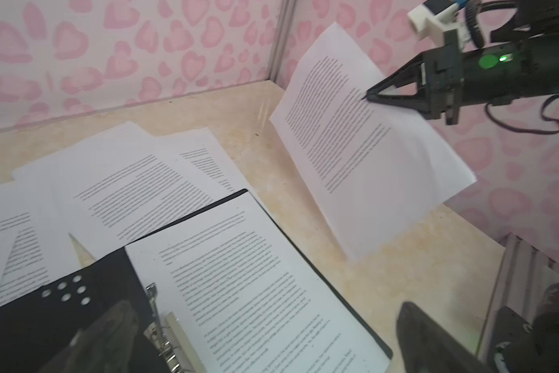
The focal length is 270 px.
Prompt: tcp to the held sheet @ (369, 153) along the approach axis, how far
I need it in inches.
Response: 11.0in ahead.

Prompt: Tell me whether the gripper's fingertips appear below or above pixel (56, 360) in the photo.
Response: The gripper's fingertips appear above pixel (56, 360) in the photo.

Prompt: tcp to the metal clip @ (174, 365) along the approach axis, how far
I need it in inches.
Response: 4.2in ahead.

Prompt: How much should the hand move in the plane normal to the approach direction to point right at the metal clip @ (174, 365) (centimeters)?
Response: To center the metal clip @ (174, 365) on the tool axis, the gripper moves 8.9cm left and 21.9cm down.

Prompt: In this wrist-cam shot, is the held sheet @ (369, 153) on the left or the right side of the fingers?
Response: Hmm, right.

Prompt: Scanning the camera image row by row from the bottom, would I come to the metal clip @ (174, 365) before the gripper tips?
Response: Yes.

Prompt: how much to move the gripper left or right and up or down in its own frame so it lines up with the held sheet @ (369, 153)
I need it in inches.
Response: It's 6.0in right and 2.9in down in the gripper's frame.

